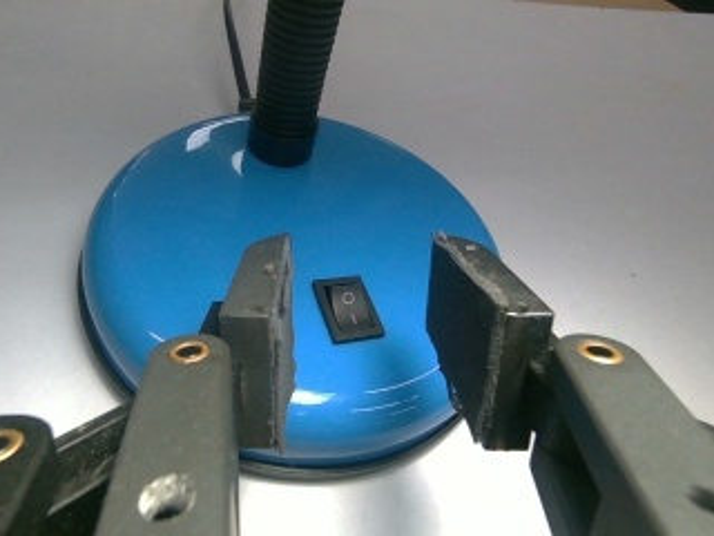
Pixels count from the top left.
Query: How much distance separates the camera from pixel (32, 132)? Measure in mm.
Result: 186 millimetres
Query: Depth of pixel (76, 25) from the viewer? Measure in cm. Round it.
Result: 25 centimetres
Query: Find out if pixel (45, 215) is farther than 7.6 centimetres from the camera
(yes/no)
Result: Yes
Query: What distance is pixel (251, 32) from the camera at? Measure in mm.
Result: 285 millimetres
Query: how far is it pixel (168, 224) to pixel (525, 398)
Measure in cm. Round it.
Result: 11 centimetres
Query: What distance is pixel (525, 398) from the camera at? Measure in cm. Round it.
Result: 8 centimetres
